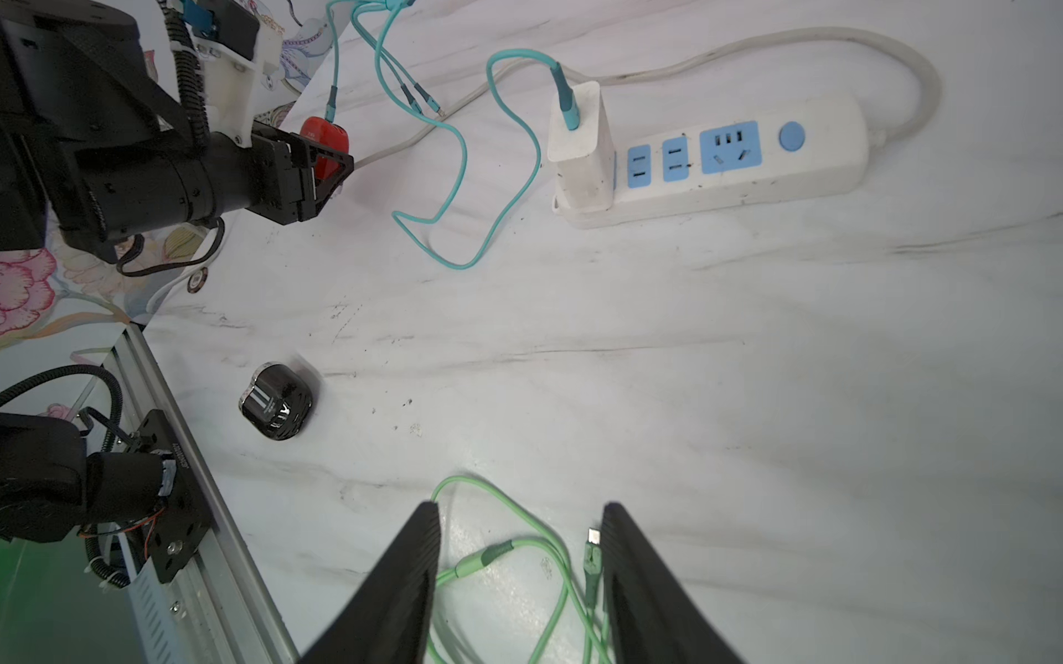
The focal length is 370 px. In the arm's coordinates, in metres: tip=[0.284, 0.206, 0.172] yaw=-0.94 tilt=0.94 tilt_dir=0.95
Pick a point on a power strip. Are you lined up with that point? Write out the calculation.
Power strip: pixel (788, 153)
Where the gripper would land if it went straight down: (622, 508)
Offset right in the image ≈ 0.125 m
Offset up in the image ≈ 0.188 m
Image right, in the arm's axes = (cos(yaw), sin(yaw)) = (cos(-0.94), sin(-0.94)) = (0.590, -0.808)
Image up, in the arm's axes = (-sin(yaw), cos(yaw)) = (0.808, 0.590)
Move = offset right × image right + offset up × image up = 0.125 × (0.590, -0.808) + 0.188 × (0.808, 0.590) = (0.226, 0.010) m
Goal = tip + move = (0.284, 0.206) + (0.226, 0.010) = (0.510, 0.216) m
Distance to move = √(0.226² + 0.010²) = 0.226 m
Lined up (within 0.02 m)? 0.226 ≥ 0.02, so no
